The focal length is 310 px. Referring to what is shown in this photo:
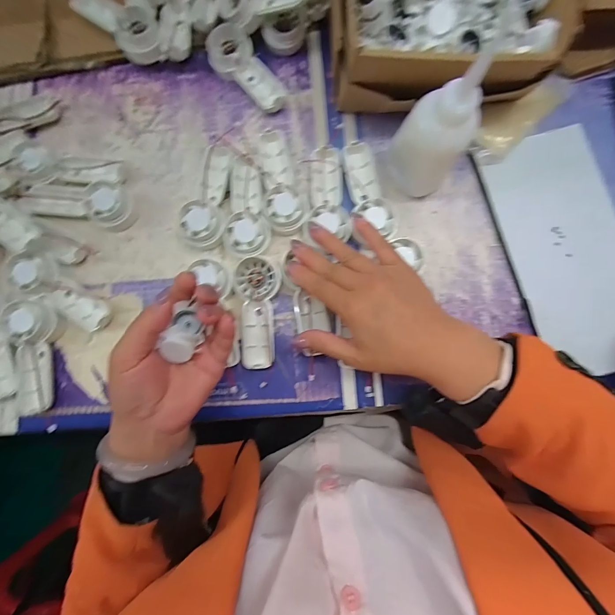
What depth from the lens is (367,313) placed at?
243 mm

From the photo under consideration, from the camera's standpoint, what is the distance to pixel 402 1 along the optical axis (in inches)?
11.39

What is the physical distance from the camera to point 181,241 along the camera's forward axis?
13.29 inches

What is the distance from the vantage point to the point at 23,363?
0.306 m

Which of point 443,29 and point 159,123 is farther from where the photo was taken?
point 159,123

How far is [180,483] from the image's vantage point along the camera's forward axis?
0.225 m

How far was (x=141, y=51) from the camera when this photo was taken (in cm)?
34.9

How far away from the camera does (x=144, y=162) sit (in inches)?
13.79

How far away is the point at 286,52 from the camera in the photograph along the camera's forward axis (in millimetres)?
357

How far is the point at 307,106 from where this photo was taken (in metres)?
0.353

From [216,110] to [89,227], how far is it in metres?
0.195

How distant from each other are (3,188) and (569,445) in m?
0.555

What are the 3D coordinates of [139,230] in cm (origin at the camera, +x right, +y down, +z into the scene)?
(-18.4, -8.5, 34.1)

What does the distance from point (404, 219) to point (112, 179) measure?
0.320m

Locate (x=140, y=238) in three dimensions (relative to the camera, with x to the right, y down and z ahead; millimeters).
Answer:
(-183, -76, 341)

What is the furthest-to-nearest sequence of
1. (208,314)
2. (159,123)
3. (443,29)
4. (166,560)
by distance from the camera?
1. (159,123)
2. (443,29)
3. (166,560)
4. (208,314)

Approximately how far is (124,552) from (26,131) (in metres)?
0.430

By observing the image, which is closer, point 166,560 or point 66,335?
point 166,560

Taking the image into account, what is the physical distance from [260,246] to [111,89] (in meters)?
0.273

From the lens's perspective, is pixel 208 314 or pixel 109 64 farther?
pixel 109 64

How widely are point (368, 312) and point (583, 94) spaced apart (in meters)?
0.377

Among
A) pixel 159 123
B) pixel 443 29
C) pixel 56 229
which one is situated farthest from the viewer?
pixel 159 123

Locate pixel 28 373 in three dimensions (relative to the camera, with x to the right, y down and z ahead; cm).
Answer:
(-27.3, 6.5, 30.4)
